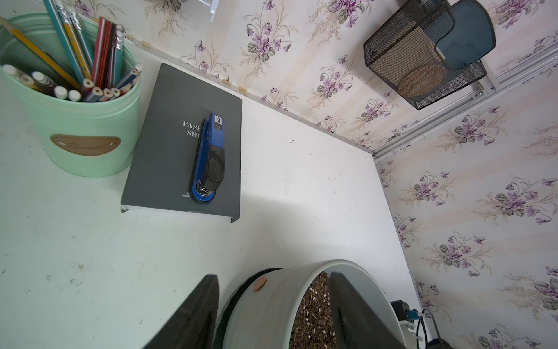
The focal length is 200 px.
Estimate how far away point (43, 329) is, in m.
0.207
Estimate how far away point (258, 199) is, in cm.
42.3
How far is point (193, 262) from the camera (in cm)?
30.8
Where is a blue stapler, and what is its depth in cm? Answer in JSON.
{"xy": [208, 177], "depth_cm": 27.3}
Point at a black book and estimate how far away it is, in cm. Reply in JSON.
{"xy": [184, 98], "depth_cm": 37.3}
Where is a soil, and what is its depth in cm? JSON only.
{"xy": [312, 333], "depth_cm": 26.3}
